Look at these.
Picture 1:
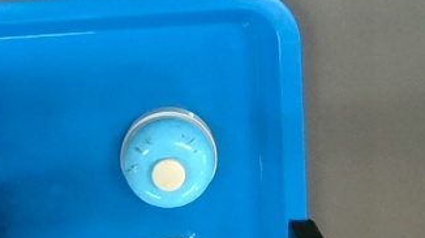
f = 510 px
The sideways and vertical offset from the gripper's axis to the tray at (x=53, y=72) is 68mm left and 22mm up.
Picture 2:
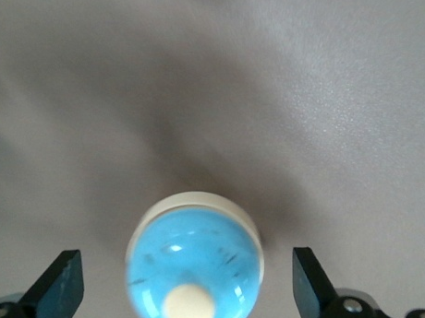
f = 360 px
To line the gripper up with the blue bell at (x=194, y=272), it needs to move 4mm right.
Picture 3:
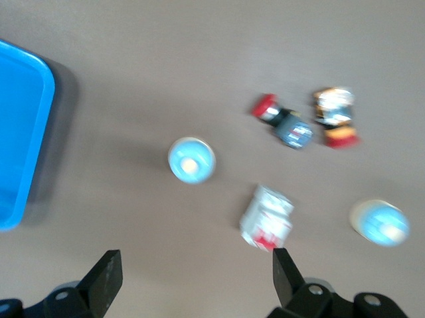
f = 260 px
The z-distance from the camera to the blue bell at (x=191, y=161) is 332mm.
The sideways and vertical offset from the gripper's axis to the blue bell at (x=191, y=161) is 17mm left and 38mm up.
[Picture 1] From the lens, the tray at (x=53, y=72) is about 344mm away.
